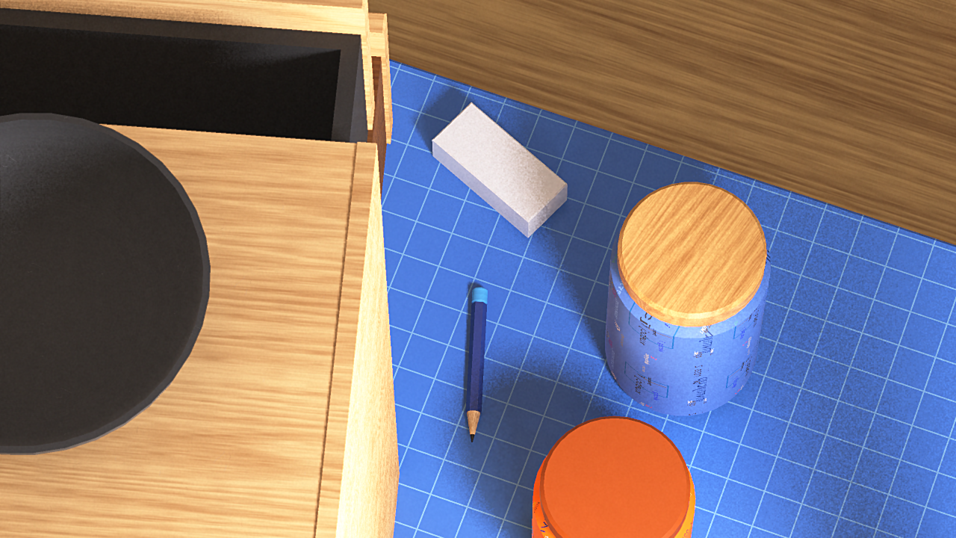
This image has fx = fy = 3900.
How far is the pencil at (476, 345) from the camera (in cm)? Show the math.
Physical span: about 8.5 cm
Opposite edges: (472, 442), (480, 287)
Apparent span = sqrt((480 - 472)^2 + (442 - 287)^2) = 155 px
Depth = focal length * physical span / apparent span = 3900 * 8.5 / 155 = 213.9 cm
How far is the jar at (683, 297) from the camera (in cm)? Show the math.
Physical span: about 7.9 cm
Opposite edges: (608, 285), (763, 311)
Apparent span = sqrt((763 - 608)^2 + (311 - 285)^2) = 157 px
Depth = focal length * physical span / apparent span = 3900 * 7.9 / 157 = 196.2 cm
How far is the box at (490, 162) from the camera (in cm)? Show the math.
Physical span: about 7.4 cm
Opposite edges: (447, 125), (551, 214)
Apparent span = sqrt((551 - 447)^2 + (214 - 125)^2) = 137 px
Depth = focal length * physical span / apparent span = 3900 * 7.4 / 137 = 210.7 cm
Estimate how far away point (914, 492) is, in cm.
202.7
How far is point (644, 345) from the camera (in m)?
1.964
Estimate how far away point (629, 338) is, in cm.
197.3
